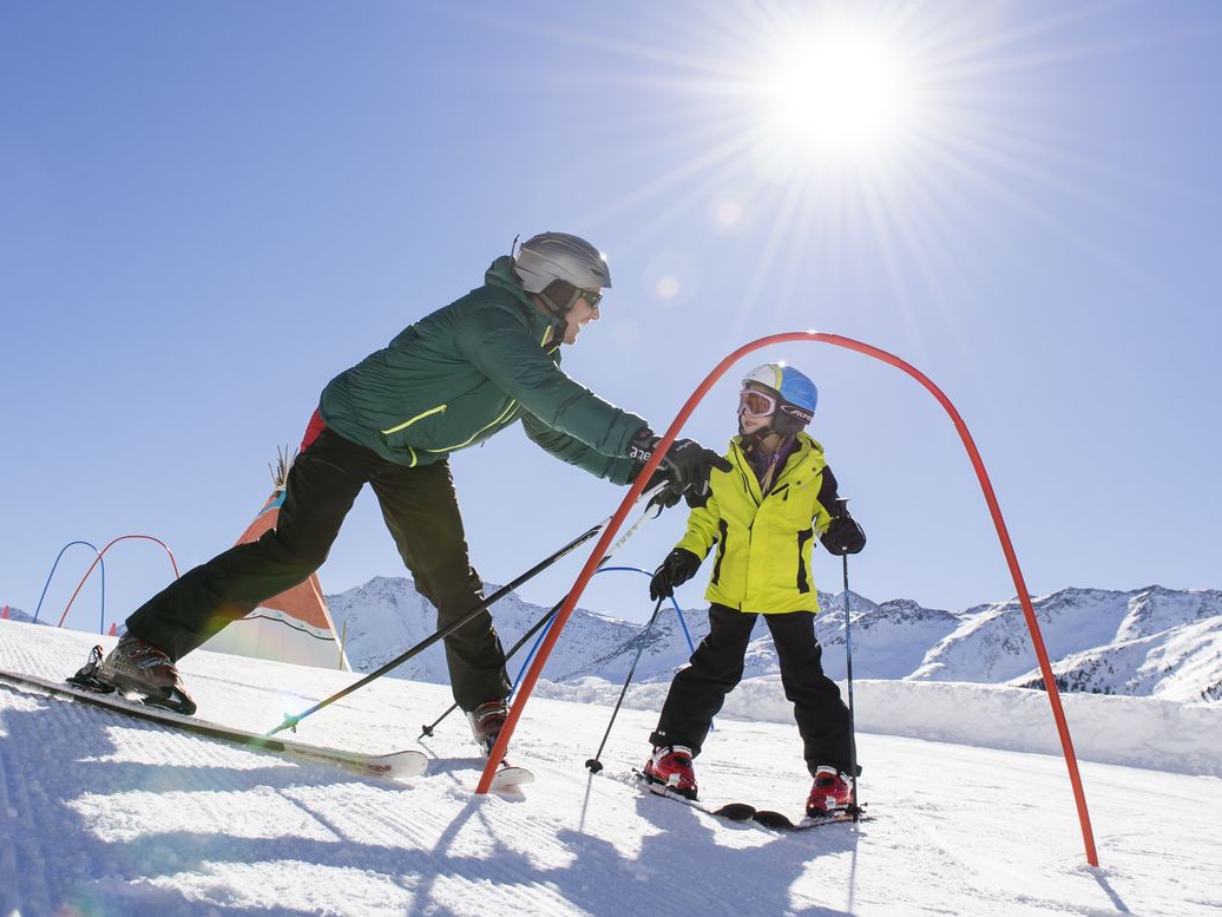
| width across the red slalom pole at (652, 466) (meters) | 1.46 |
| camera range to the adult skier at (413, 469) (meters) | 3.78 |
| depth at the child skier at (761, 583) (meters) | 4.03 |
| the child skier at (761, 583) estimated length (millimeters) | 1396 |
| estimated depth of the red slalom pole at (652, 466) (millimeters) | 3185 |
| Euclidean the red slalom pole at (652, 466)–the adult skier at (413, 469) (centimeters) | 88 |
